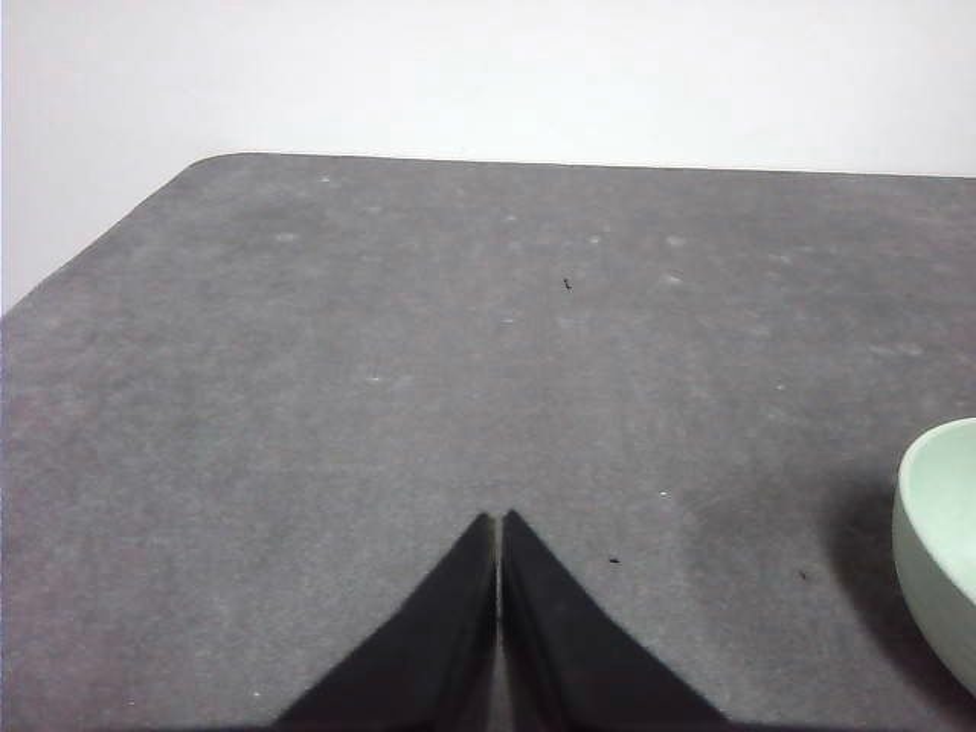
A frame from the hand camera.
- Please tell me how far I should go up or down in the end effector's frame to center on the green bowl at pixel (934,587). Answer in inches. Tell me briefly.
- The gripper should go 2.6 inches down.
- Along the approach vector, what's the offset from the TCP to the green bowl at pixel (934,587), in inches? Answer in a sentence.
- For the fingertips to be even with the green bowl at pixel (934,587), the arm must advance 2.7 inches.
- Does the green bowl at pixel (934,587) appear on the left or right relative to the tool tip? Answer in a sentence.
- To grasp the green bowl at pixel (934,587), the jaws have to slide right.
